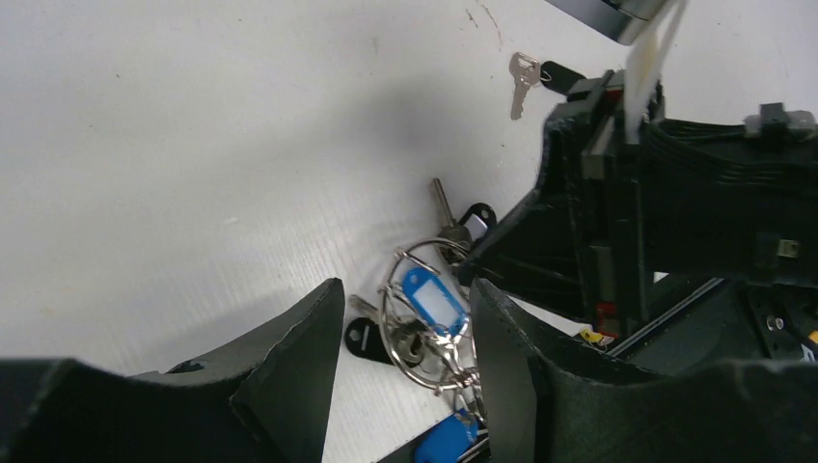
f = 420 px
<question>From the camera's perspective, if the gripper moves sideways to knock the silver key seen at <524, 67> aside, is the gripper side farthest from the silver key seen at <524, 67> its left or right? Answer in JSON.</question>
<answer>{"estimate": "left"}</answer>
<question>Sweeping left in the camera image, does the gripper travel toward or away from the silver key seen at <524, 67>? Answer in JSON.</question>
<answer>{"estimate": "away from"}</answer>
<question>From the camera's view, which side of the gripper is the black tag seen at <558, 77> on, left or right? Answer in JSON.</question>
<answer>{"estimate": "right"}</answer>
